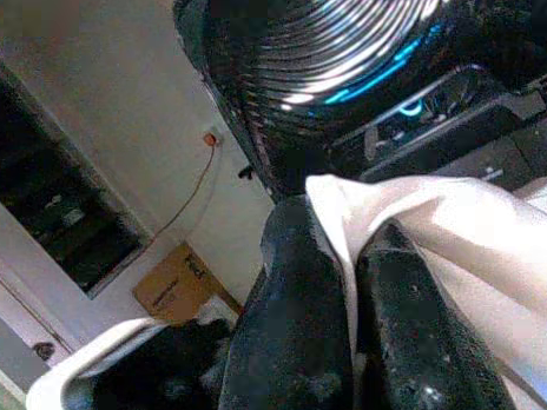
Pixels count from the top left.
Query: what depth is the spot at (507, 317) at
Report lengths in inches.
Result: 3.5 inches
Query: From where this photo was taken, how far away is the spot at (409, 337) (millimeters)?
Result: 60 millimeters
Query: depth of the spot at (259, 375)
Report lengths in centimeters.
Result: 5.8 centimeters
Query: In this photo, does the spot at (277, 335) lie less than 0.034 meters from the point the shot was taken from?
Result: No
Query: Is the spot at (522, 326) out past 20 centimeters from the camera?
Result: No
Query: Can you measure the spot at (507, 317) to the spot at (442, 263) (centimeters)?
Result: 1.5 centimeters
